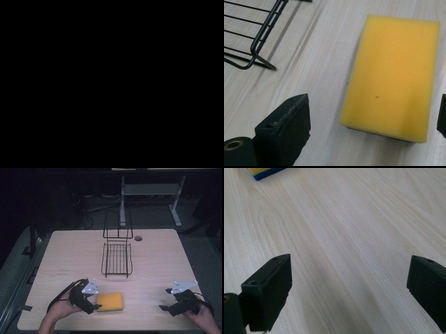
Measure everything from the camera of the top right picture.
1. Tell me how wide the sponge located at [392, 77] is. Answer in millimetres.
68 mm
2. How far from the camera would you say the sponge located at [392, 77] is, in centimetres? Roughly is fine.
14 cm
